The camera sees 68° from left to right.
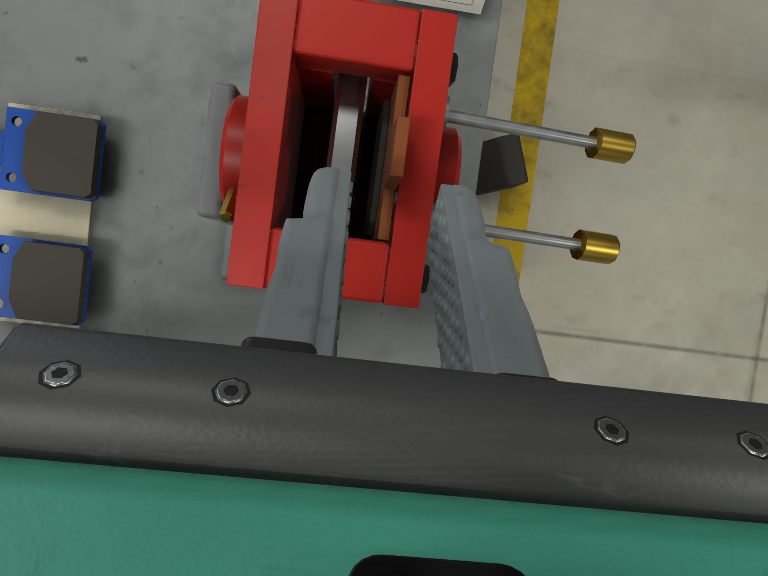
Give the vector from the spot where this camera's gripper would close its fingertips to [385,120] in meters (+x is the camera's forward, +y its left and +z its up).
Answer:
(0.072, 0.001, 0.046)

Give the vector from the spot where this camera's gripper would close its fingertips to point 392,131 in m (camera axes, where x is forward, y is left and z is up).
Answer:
(0.044, -0.001, 0.034)

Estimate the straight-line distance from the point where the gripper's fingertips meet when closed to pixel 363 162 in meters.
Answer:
0.13

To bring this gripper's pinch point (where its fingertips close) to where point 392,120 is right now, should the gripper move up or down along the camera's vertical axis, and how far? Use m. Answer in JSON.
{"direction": "up", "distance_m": 0.040}

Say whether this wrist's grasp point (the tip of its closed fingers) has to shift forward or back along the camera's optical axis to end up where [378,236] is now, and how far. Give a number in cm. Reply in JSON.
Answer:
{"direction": "forward", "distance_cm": 5.2}

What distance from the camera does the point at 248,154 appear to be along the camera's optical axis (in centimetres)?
20.7

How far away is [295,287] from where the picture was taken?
110 millimetres

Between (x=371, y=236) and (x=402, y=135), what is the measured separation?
68 millimetres

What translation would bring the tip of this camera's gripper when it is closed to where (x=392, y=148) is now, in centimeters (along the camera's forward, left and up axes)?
(3.2, -0.1, 2.5)

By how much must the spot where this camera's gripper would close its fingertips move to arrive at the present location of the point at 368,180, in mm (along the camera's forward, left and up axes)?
(121, 10, 31)

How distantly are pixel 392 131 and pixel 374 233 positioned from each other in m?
0.05

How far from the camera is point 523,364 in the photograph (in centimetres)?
10.3

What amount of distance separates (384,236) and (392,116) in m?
0.05

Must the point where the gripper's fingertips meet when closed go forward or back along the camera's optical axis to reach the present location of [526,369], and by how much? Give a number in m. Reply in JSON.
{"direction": "back", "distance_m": 0.061}

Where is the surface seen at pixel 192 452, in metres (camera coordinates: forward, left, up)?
(0.064, 0.022, -0.019)

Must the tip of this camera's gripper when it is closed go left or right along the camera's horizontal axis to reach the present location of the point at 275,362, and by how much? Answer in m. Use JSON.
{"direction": "left", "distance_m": 0.017}

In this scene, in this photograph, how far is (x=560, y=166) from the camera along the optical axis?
124.3 cm

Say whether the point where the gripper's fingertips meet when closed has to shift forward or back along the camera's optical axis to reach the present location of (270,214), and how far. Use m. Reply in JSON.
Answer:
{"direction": "forward", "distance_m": 0.046}

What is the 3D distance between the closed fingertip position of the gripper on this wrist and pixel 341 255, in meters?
0.04

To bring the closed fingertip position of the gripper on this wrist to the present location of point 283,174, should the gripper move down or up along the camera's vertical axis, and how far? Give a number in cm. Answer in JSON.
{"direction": "up", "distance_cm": 2.2}
